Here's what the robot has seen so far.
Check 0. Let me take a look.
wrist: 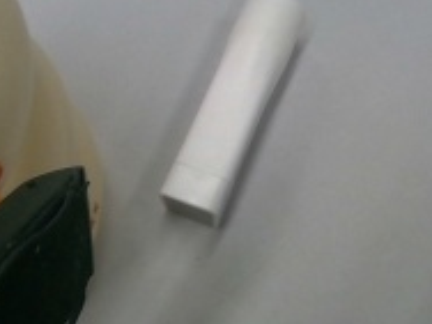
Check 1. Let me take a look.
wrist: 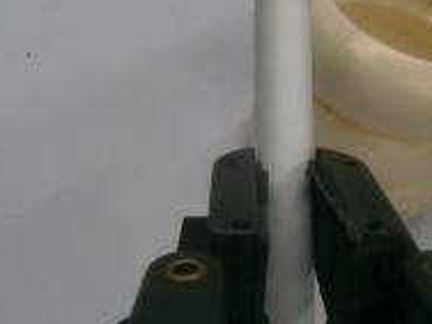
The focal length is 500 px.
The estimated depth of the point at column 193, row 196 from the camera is 242 millimeters.
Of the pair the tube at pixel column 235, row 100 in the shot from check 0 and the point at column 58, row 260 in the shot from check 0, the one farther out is the tube at pixel column 235, row 100 in the shot from check 0.
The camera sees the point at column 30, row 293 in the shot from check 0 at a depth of 71 millimeters.
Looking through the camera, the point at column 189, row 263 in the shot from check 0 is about 170 millimeters away.
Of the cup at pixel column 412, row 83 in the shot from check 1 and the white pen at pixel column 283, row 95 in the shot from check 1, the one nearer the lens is the white pen.
